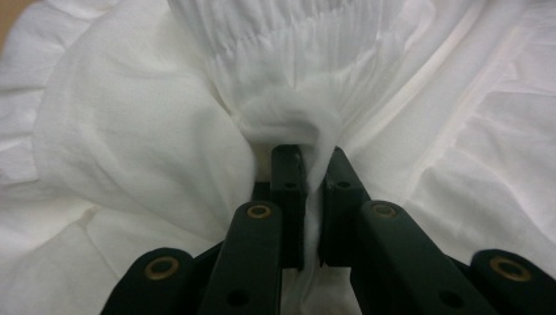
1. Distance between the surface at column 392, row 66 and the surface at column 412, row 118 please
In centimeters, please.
3
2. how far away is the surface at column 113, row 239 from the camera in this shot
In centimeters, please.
12
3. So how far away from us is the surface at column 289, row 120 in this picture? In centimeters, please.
11
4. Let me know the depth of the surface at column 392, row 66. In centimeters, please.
15
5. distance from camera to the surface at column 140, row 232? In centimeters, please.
12
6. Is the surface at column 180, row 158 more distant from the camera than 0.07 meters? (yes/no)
yes
